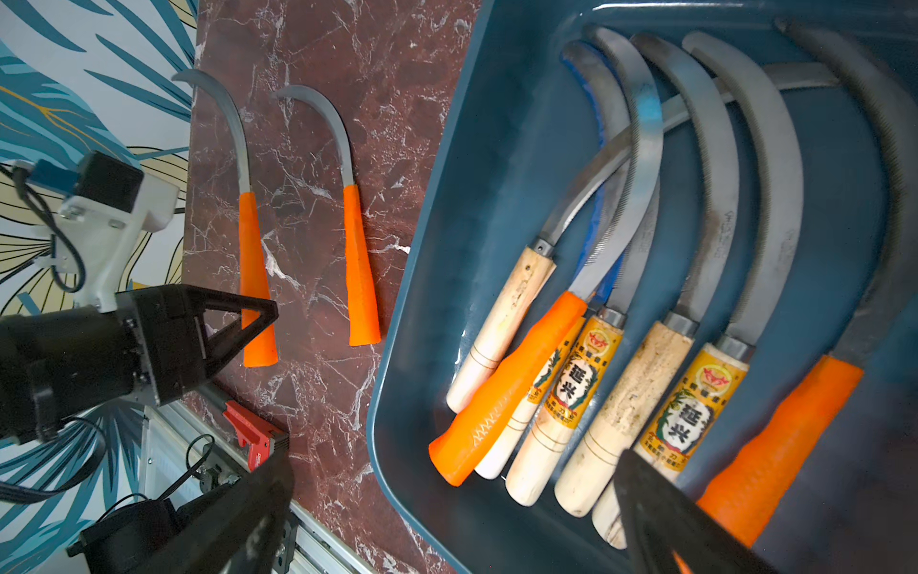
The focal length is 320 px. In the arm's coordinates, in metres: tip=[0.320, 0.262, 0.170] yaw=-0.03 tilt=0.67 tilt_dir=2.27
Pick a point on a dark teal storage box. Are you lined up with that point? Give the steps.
Dark teal storage box: at (447, 199)
Spot straight below the gripper: (543, 373)
Error right in the image: about -0.053 m
Error up in the image: about 0.101 m
Image right, in the arm's axes = (cos(yaw), sin(yaw)) = (cos(-0.03), sin(-0.03)) = (1.000, -0.030)
Image up, in the arm's axes = (-sin(yaw), cos(yaw)) = (0.030, 1.000)
Move = error right * image right + error up * image up = -0.053 * (1.000, -0.030) + 0.101 * (0.030, 1.000) = (-0.050, 0.103) m
Goal = tip + move = (0.320, 0.262) + (-0.050, 0.103) = (0.270, 0.365) m
Distance to move = sqrt((-0.050)^2 + 0.103^2) = 0.114 m
Lined up (within 0.02 m)? 0.114 >= 0.02, so no
